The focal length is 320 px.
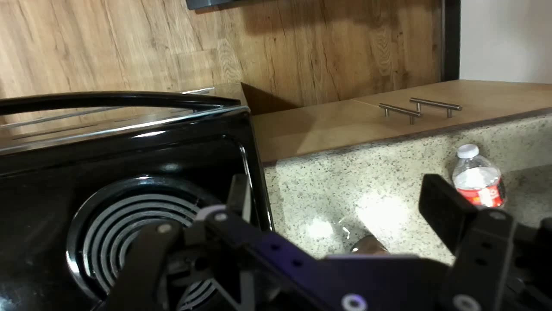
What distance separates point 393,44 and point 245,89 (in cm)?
63.5

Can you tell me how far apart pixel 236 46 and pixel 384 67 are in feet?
2.015

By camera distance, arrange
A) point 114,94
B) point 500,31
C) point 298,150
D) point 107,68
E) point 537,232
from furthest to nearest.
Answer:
point 107,68, point 500,31, point 298,150, point 114,94, point 537,232

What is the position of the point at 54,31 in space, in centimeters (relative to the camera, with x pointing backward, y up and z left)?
(-114.7, 45.2, 80.8)

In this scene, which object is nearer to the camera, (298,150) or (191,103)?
(191,103)

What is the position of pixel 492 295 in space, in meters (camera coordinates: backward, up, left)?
(-0.071, -0.031, -0.048)

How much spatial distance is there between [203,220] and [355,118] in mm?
793

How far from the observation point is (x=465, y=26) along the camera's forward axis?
3.914ft

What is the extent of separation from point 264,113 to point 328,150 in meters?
0.833

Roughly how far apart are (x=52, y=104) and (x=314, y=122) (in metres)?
0.627

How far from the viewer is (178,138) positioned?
40.5cm

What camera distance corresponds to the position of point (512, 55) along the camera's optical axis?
101.1cm

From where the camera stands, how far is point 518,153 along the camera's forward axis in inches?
21.14

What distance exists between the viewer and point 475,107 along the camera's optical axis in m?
0.742

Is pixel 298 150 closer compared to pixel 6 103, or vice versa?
pixel 6 103

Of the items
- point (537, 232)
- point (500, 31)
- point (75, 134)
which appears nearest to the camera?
point (537, 232)

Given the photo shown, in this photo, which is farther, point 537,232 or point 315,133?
point 315,133

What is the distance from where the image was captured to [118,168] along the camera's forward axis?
1.344 feet

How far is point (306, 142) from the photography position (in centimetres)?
68.1

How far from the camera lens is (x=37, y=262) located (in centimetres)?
42.9

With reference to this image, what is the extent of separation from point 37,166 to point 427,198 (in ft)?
1.456

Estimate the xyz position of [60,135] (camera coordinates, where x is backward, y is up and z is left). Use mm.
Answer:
(-423, 28, 291)

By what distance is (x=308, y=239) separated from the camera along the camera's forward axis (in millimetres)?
531
